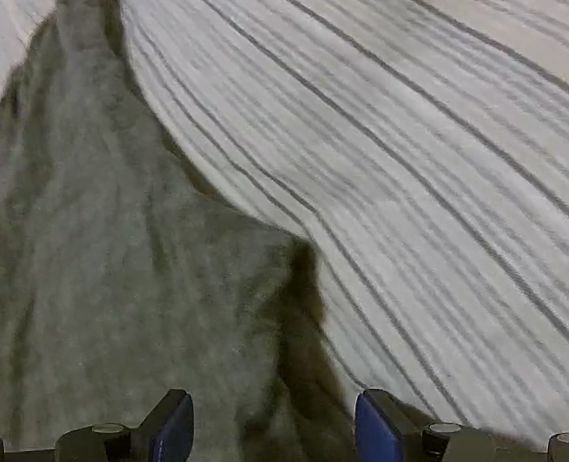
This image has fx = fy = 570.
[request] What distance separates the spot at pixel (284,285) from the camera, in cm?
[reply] about 17.7 centimetres
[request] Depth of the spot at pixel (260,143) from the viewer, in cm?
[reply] about 20.0 centimetres
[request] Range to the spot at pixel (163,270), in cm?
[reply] about 21.7 centimetres
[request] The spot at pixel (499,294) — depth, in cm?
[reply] about 13.4 centimetres
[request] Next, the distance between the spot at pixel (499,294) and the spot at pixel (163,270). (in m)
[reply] about 0.129 metres
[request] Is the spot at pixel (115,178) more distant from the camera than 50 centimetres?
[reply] no
